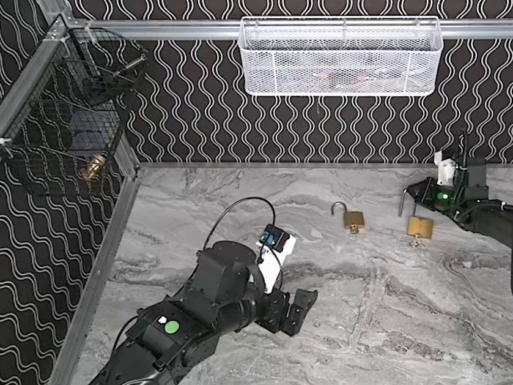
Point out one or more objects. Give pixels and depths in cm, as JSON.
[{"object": "small brass padlock", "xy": [353, 221], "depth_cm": 111.0}]
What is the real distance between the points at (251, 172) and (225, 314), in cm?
68.6
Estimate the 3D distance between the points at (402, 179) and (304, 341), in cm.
51.1
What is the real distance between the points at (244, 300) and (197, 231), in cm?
53.2
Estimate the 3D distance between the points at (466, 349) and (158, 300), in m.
0.652
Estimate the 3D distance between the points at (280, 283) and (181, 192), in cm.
37.8
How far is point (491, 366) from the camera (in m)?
0.891
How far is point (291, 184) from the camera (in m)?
1.196
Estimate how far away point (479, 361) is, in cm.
89.7
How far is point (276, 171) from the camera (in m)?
1.217
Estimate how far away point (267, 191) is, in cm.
117.8
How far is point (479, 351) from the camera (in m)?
0.910
